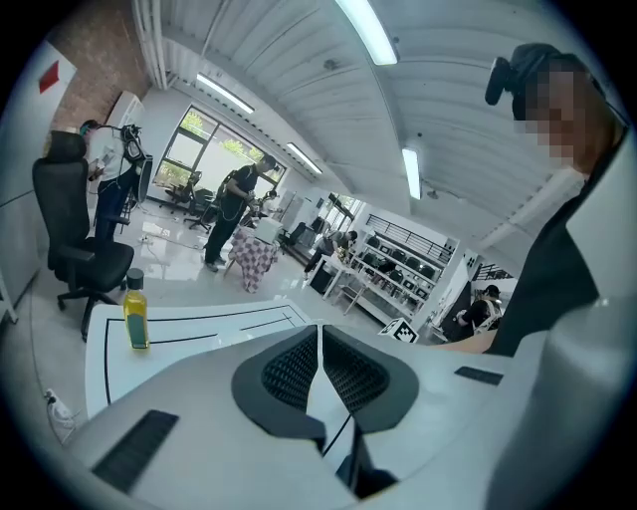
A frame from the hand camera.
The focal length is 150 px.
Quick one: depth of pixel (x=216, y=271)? Around 2.04 meters.
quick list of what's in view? people, chairs, bottle, tables, shelves, gripper, windows, ceiling lights
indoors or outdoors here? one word Indoors
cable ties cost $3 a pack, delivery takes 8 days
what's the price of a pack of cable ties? A pack of cable ties costs $3.
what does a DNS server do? turns domain names into IP addresses
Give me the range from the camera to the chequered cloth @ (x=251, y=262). Around 1.88 meters.
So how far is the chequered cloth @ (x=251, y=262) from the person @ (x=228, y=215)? Around 0.74 meters.
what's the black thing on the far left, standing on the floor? an office chair
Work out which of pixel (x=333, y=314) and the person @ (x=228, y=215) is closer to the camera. The person @ (x=228, y=215).
